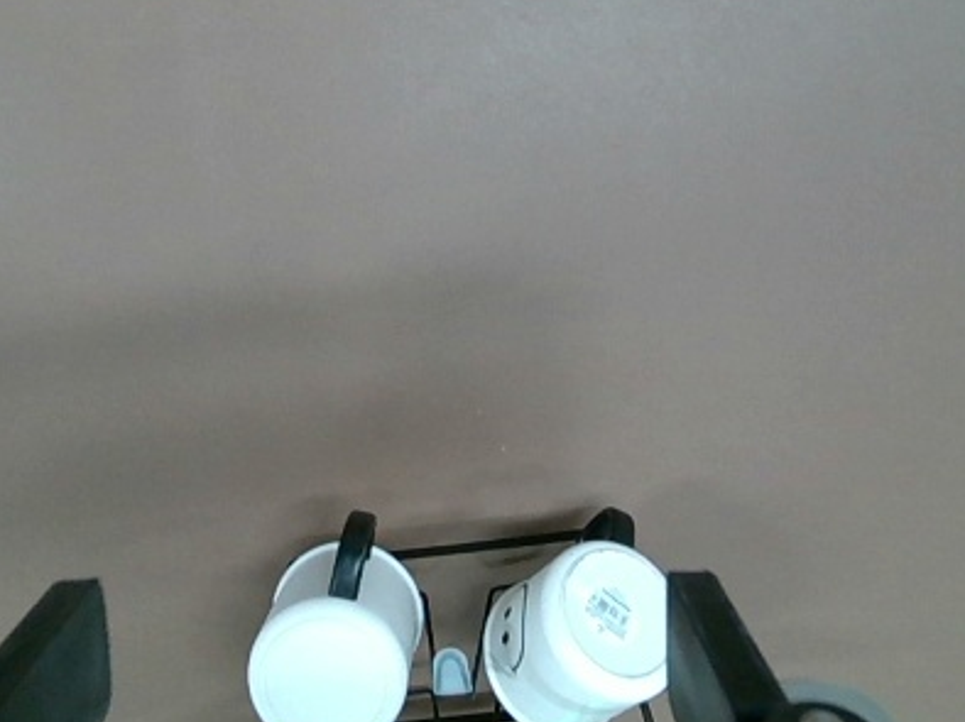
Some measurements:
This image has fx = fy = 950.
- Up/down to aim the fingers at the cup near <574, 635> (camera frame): down
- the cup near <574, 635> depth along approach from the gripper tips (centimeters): 31.6
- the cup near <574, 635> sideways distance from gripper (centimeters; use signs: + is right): 7.8
